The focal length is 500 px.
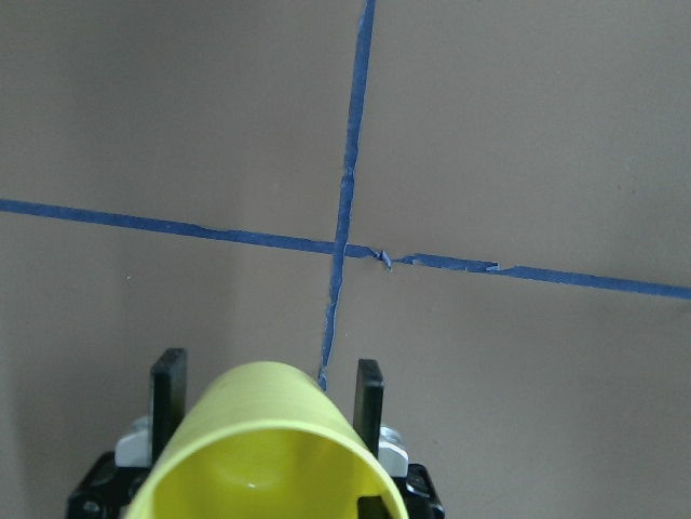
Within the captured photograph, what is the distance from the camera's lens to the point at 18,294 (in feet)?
1.33

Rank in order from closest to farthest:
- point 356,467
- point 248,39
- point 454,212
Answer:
1. point 356,467
2. point 248,39
3. point 454,212

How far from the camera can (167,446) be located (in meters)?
0.14

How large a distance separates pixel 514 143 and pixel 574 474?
30.3 cm

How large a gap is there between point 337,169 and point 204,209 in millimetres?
107

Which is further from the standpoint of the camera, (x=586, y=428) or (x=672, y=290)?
(x=586, y=428)

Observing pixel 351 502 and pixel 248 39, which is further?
pixel 248 39

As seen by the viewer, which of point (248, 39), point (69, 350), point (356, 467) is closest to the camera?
point (356, 467)

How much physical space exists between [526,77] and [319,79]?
0.15 meters

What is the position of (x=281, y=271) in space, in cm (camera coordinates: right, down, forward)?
(-5.2, 1.1, 39.8)

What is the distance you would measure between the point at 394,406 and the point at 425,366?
4.6cm

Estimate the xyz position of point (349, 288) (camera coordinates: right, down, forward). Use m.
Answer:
(0.002, 0.024, 0.401)

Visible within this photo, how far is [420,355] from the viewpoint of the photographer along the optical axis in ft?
1.37

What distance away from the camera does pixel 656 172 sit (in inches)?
14.62

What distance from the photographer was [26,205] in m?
0.39

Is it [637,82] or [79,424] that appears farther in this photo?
[79,424]

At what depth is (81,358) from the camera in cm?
42.3

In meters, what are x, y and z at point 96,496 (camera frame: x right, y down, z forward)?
(-0.067, 0.064, 0.133)

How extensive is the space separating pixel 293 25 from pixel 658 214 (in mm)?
305

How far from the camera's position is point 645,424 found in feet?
1.42

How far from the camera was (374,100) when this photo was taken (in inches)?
14.14

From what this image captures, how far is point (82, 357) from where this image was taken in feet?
1.39
